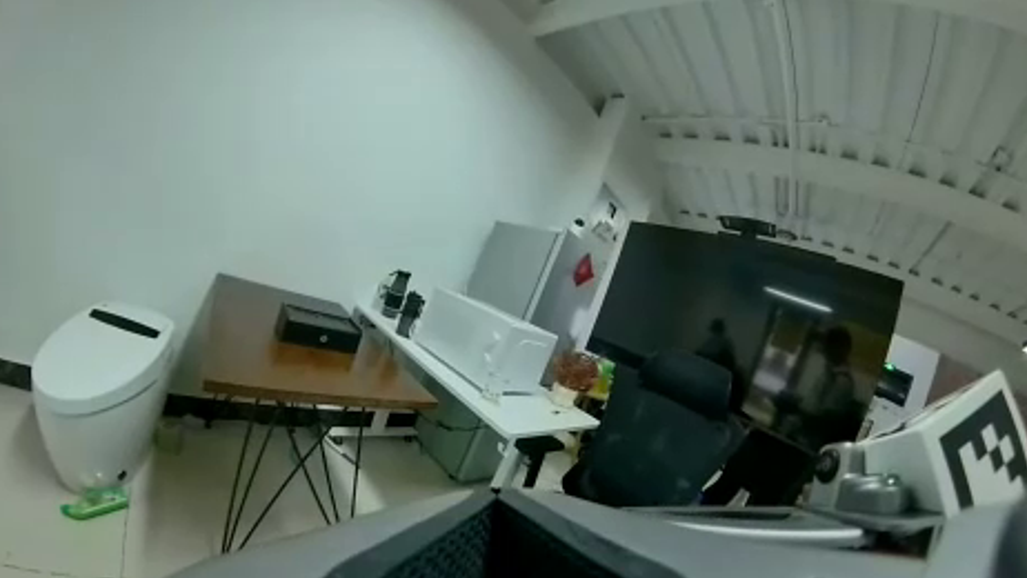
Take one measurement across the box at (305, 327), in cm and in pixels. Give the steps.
Physical size ≈ 24.8 cm
Opposite edges: (276, 321), (359, 338)
Size in pixels = √((359 - 276)² + (338 - 321)²) = 85 px
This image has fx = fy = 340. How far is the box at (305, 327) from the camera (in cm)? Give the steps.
Depth = focal length · physical size / size in pixels = 340 · 24.8 / 85 = 99.2 cm
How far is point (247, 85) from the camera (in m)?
1.02
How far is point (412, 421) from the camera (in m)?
2.06
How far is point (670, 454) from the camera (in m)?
1.04
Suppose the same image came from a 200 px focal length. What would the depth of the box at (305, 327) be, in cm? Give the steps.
Depth = focal length · physical size / size in pixels = 200 · 24.8 / 85 = 58.4 cm
